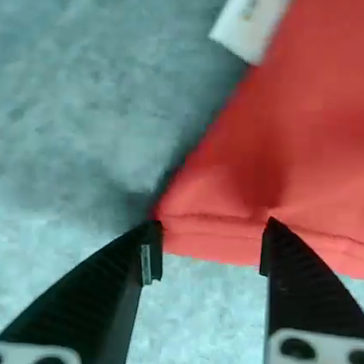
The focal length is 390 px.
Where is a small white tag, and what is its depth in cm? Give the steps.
Position in the image: (250, 11)
Opposite edges: (226, 1), (276, 26)
Span in the image = √((276 - 226)² + (26 - 1)²) = 56 px
True span ≈ 1.4 cm
Depth = focal length × true span / span in the image = 390 × 1.4 / 56 = 9.8 cm
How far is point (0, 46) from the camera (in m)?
0.08
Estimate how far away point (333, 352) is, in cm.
7.0
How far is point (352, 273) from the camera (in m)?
0.15
